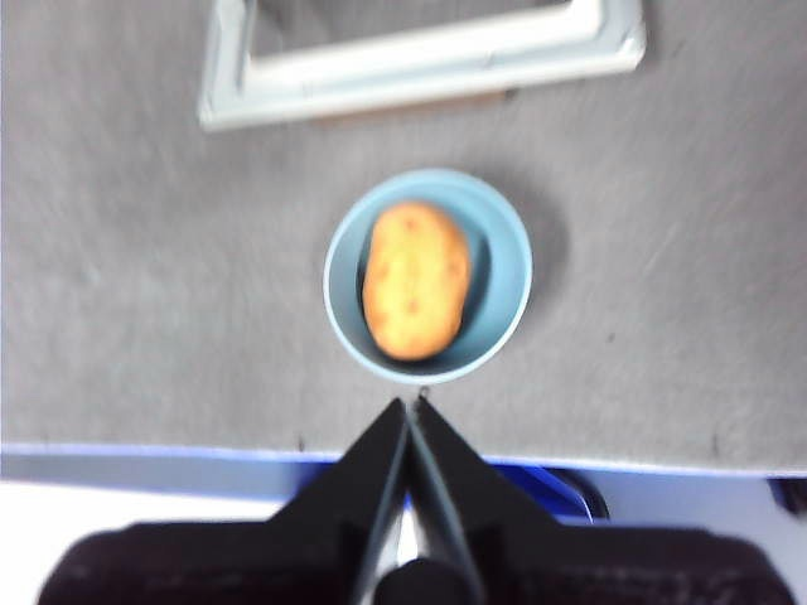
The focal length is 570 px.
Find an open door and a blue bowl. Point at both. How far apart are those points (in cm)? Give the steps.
Open door: pixel (429, 57), depth ≈ 37.3 cm
Blue bowl: pixel (498, 227), depth ≈ 32.8 cm
Difference in the image plane ≈ 12.3 cm
Depth difference = 37.3 - 32.8 = 4.5 cm
Distance = √(difference in the image plane² + depth difference²) = √(12.3² + 4.5²) = 13.1 cm
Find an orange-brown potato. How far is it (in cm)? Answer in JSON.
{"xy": [415, 281], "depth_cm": 30.5}
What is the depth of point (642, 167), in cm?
34.4
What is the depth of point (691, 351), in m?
0.319
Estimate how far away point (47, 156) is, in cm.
49.2
